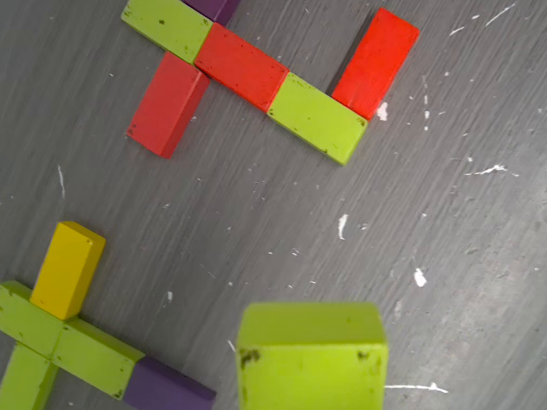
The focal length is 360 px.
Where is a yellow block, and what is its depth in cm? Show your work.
Position in the image: (76, 246)
Opposite edges: (51, 313), (83, 227)
Size in the image = sqrt((83 - 51)^2 + (313 - 227)^2) = 92 px
Actual size ≈ 6.4 cm
Depth = focal length * actual size / size in the image = 360 * 6.4 / 92 = 25.0 cm
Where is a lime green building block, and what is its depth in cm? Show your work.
Position in the image: (307, 111)
Opposite edges: (278, 93), (357, 144)
Size in the image = sqrt((357 - 278)^2 + (144 - 93)^2) = 94 px
Actual size ≈ 5.9 cm
Depth = focal length * actual size / size in the image = 360 * 5.9 / 94 = 22.6 cm
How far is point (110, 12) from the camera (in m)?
0.260
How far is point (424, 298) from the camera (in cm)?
23.8
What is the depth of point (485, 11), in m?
0.228
